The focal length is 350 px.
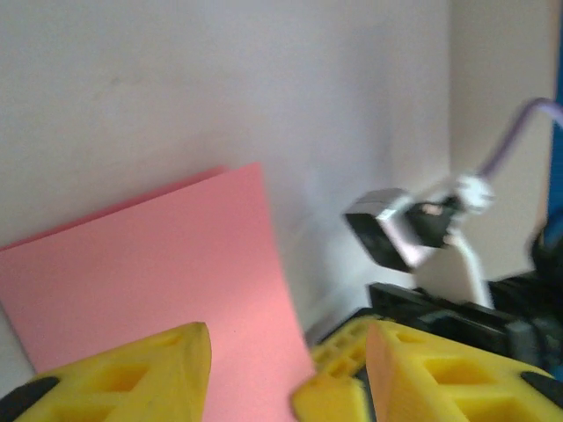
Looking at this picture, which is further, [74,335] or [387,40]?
[387,40]

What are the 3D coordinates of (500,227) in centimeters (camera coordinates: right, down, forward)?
(37.0, 2.8, 58.2)

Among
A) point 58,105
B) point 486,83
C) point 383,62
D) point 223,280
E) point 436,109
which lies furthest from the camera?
point 486,83

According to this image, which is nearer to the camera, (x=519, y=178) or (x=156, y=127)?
(x=156, y=127)

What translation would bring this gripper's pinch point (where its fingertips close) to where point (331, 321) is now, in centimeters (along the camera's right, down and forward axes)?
(3.5, 4.8, 16.5)

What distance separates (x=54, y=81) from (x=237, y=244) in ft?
0.34

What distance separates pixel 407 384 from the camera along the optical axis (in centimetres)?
6.5

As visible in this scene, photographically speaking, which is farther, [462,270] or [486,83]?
[486,83]

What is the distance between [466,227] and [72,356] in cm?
63.8

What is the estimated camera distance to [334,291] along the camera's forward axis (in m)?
0.26

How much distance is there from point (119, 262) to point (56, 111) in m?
0.06

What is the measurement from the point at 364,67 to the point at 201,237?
0.675 ft

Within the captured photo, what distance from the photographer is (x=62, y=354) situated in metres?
0.11

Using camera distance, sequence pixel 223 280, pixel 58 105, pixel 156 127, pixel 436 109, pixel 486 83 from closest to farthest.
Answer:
pixel 58 105, pixel 156 127, pixel 223 280, pixel 436 109, pixel 486 83

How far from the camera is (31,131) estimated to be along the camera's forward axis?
0.10m

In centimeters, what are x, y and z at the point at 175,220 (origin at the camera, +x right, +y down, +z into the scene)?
(-4.5, 0.4, 14.6)

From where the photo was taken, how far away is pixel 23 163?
0.10m

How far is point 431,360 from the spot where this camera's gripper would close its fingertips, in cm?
3.7

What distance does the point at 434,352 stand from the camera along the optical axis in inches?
2.82

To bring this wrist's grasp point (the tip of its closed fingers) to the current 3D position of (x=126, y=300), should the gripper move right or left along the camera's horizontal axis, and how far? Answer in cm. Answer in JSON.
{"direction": "left", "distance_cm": 6.0}

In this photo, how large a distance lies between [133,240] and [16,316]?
4.2cm

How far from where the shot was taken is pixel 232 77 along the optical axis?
0.548 ft

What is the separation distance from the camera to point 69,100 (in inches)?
4.38

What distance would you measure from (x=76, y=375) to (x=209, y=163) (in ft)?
0.36

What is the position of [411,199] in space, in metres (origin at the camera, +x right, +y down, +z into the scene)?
(0.067, -0.006, 0.178)

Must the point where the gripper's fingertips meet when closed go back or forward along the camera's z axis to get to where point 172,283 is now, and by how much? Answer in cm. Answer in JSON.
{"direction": "forward", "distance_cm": 5.3}

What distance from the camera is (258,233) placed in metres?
0.19
